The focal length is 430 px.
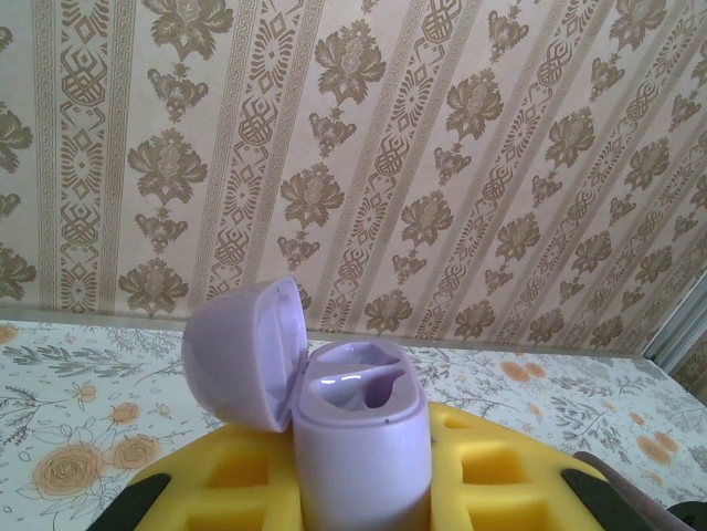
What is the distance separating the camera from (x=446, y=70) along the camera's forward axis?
0.423m

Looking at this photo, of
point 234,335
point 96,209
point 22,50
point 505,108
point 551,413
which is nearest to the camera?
point 234,335

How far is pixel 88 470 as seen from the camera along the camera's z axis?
11.82 inches

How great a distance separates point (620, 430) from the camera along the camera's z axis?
0.539 metres

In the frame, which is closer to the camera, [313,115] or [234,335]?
[234,335]

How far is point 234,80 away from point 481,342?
491 millimetres

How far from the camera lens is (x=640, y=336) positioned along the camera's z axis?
2.520 feet

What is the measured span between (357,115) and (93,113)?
234mm

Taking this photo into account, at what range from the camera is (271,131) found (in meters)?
0.410

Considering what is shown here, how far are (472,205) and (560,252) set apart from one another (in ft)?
0.581

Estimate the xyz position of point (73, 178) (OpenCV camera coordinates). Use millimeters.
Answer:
(-256, -79, 384)

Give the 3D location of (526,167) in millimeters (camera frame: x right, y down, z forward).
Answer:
(201, -117, 509)

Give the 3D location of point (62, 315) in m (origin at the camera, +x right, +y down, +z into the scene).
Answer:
(-0.296, 0.050, 0.428)

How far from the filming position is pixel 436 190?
0.493 metres

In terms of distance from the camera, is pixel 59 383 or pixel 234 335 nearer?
pixel 234 335

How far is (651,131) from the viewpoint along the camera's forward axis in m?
0.530

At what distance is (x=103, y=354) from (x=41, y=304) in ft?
0.366

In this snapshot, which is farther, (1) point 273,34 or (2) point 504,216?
(2) point 504,216

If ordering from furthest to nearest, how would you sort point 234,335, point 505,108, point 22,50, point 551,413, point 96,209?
point 551,413 → point 505,108 → point 96,209 → point 22,50 → point 234,335

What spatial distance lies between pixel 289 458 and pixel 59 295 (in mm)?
473

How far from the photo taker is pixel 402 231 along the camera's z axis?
510mm

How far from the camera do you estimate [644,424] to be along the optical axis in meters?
0.568

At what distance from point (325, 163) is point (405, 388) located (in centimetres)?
39.7
